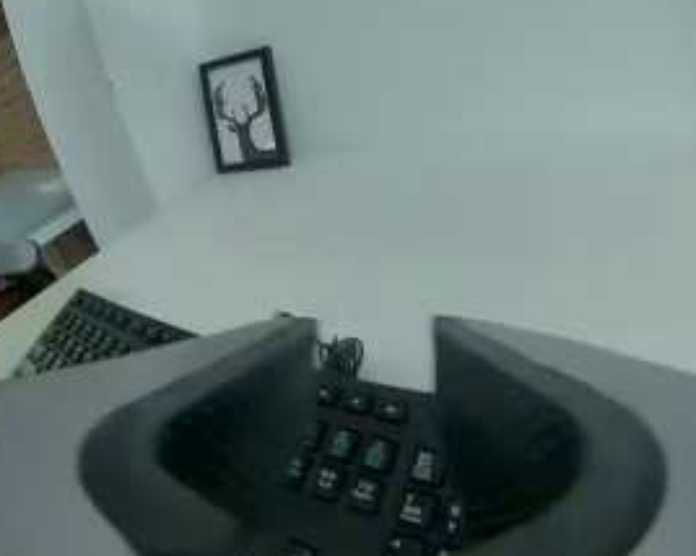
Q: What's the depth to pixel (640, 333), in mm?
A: The range from the camera to pixel (640, 333) is 224 millimeters.
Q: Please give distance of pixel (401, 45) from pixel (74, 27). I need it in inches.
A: The segment joining pixel (401, 45) and pixel (74, 27) has a length of 20.5 inches.
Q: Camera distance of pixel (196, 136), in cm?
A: Pixel (196, 136) appears at a camera distance of 64.7 centimeters.
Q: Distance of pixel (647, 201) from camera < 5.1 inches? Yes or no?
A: no
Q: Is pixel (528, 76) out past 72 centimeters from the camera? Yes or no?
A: no
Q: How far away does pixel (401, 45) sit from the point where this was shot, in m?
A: The range from the camera to pixel (401, 45) is 0.447 meters.
